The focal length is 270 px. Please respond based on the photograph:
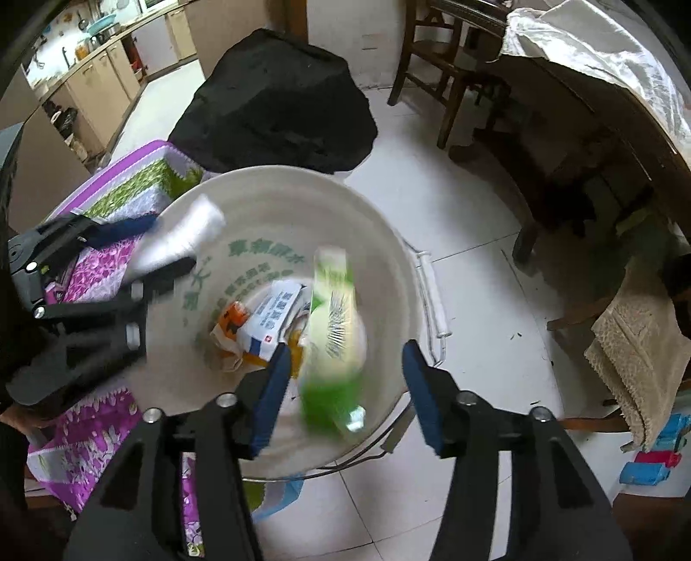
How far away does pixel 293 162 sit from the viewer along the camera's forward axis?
888 millimetres

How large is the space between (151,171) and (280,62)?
35.67 inches

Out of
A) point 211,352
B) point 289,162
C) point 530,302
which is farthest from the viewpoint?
point 289,162

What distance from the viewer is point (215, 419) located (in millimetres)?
64

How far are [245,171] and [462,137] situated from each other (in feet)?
3.98

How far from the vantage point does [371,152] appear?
995 mm

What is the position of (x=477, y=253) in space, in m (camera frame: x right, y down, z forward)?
(0.449, -0.105, 0.831)

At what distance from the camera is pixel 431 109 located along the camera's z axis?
1.15 meters

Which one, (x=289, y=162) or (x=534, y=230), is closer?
(x=534, y=230)

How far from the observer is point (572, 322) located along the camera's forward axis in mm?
610

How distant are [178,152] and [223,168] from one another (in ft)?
2.03

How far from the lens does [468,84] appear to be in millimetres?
692

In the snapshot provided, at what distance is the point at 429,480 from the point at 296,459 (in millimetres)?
673

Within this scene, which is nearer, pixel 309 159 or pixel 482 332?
pixel 482 332

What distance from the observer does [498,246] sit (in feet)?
2.77

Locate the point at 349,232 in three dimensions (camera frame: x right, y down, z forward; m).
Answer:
(0.001, -0.046, 0.234)

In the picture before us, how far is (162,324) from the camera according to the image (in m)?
0.22

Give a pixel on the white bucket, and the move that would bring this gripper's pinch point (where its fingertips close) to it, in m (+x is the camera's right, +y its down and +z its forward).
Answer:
(242,194), offset (-0.101, -0.122, 0.097)
